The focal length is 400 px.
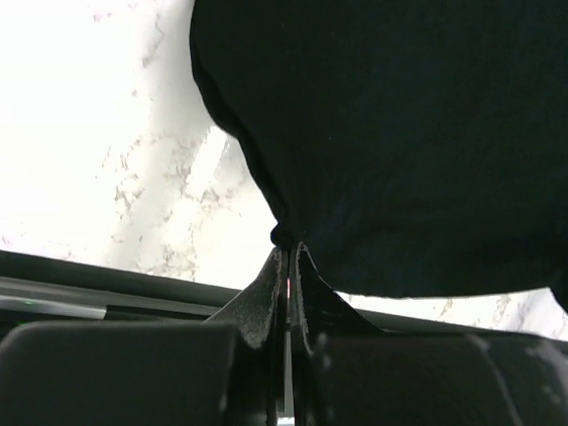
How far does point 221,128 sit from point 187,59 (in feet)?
0.152

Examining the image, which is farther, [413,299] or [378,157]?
[413,299]

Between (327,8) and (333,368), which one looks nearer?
(333,368)

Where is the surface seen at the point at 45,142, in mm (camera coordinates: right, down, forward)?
(-134, -40, 223)

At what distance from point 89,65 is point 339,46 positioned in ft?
0.491

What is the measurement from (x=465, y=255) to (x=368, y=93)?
215mm

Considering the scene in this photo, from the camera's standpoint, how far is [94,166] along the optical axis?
0.238 meters

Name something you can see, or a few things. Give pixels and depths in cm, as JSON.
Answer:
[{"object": "black hem", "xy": [398, 112], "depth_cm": 29.5}]

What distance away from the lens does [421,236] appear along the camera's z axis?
1.188 ft

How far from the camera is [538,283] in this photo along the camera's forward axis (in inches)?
16.54

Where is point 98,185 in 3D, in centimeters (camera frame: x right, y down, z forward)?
(-11.4, -1.7, 24.5)

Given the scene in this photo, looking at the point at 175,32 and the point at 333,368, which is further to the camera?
the point at 175,32

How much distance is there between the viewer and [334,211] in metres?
0.311

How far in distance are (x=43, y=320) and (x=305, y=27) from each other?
0.853ft

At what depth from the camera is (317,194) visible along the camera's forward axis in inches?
11.72

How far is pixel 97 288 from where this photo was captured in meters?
0.280

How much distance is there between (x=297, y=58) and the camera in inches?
9.69

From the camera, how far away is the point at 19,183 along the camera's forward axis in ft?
0.748
